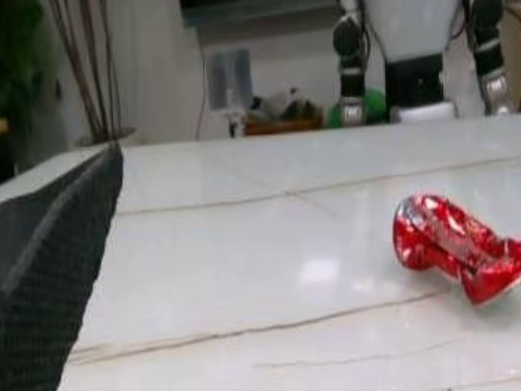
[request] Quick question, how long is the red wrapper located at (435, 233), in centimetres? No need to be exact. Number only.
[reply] 12
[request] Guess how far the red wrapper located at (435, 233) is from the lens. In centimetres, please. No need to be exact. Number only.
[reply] 44
